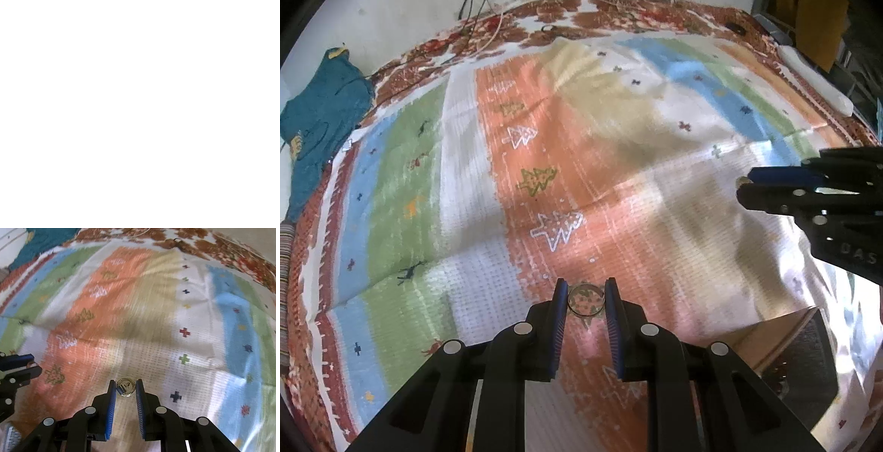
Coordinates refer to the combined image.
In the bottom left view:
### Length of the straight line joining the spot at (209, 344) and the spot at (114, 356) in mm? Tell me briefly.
approx 163 millimeters

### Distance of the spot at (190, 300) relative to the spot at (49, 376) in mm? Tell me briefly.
Roughly 307 millimeters in a straight line.

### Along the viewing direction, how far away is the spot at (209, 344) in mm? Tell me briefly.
The spot at (209, 344) sits about 215 millimeters away.

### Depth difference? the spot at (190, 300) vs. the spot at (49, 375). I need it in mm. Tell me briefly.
My estimate is 84 millimeters.

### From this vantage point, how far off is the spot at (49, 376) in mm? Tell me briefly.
184 millimeters.

